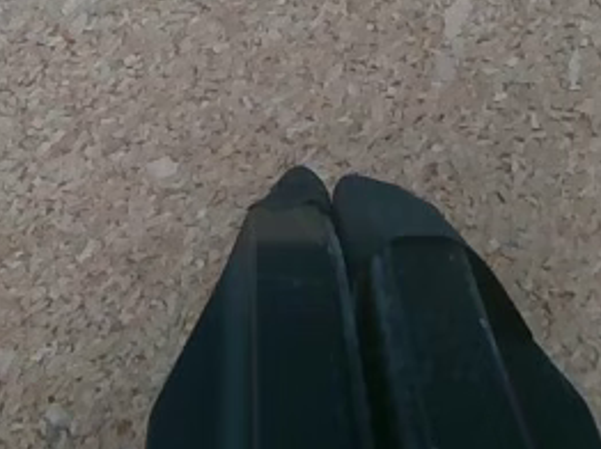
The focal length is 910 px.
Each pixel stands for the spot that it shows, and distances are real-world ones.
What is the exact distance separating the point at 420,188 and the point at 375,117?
12 mm

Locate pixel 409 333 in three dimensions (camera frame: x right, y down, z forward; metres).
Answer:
(0.008, 0.008, 0.069)

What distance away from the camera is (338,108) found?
118 mm

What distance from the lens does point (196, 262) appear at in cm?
10.7

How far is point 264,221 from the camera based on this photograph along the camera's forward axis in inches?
3.46

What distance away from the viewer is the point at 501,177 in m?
0.112

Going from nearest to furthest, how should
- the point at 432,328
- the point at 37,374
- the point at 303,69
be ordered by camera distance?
1. the point at 432,328
2. the point at 37,374
3. the point at 303,69

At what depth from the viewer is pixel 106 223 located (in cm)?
11.0

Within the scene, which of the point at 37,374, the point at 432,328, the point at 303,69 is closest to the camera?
the point at 432,328

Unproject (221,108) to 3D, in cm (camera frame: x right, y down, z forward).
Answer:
(-1.1, -1.5, 11.9)

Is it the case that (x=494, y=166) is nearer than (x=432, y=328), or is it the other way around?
(x=432, y=328)

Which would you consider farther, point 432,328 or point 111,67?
point 111,67

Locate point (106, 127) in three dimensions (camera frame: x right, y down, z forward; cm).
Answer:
(-2.6, -1.3, 11.8)

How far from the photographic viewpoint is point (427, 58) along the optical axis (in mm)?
122

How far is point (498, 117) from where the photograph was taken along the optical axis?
0.116 m

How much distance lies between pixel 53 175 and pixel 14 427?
33 millimetres

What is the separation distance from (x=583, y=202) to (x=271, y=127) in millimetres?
39

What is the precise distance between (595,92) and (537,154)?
0.013 meters

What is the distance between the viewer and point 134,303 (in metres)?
0.104

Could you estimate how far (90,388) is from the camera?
0.099m

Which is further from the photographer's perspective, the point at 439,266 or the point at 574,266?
the point at 574,266

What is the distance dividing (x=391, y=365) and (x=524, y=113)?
0.060 metres
